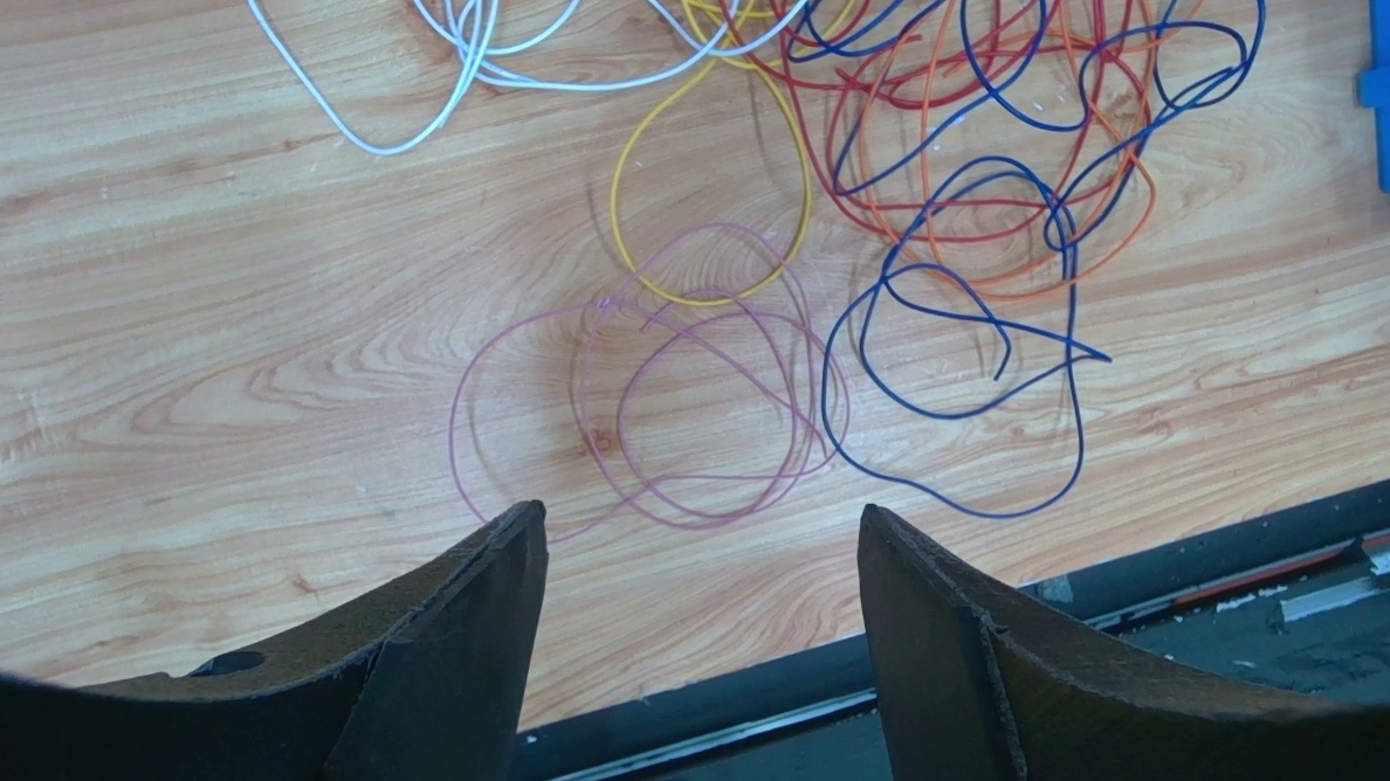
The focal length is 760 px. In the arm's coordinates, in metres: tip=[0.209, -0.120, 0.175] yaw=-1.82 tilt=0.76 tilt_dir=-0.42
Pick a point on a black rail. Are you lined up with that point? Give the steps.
Black rail: pixel (1142, 579)
Going straight down, the gripper lands at: (639, 423)
Offset right in the image ~ 0.252 m
Offset up in the image ~ -0.081 m
Image right, in the arm's axes = (cos(yaw), sin(yaw)) = (cos(-1.82), sin(-1.82)) = (-0.247, -0.969)
Image up, in the arm's axes = (-sin(yaw), cos(yaw)) = (0.969, -0.247)
Move = offset right * image right + offset up * image up = 0.252 * (-0.247, -0.969) + (-0.081) * (0.969, -0.247) = (-0.141, -0.224) m
Goal = tip + move = (0.209, -0.120) + (-0.141, -0.224) = (0.068, -0.344) m
Distance to move = sqrt((-0.141)**2 + (-0.224)**2) = 0.265 m
Lined up (within 0.02 m)? 0.265 >= 0.02, so no
